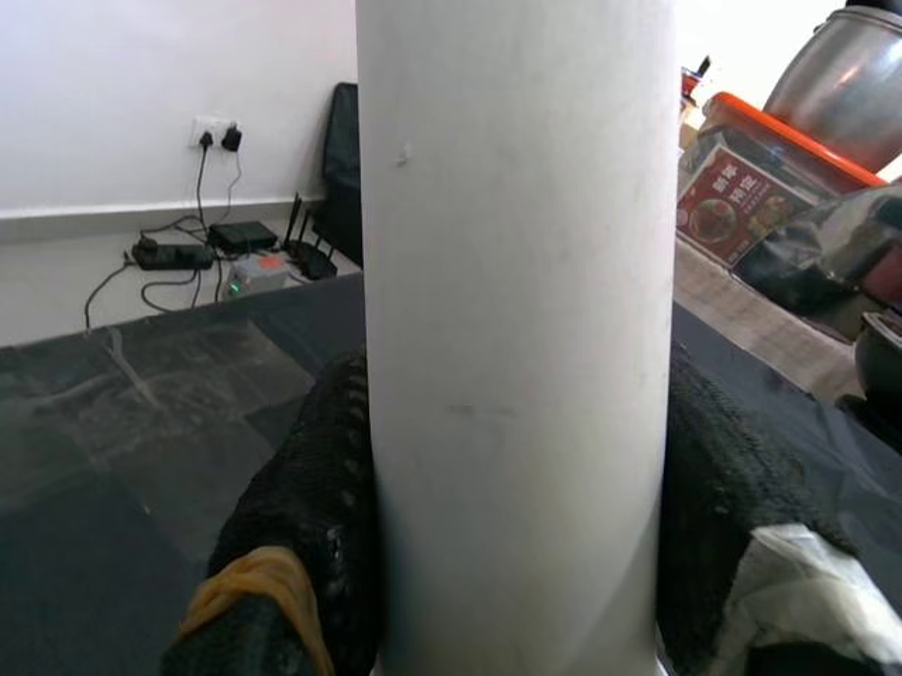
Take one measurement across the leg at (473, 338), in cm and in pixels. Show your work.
True size ≈ 3.4 cm
Endpoints: (367, 338), (670, 338)
Size in the image = 670 - 367 = 303 px
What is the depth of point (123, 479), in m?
0.200
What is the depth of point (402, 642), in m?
0.066
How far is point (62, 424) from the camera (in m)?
0.205
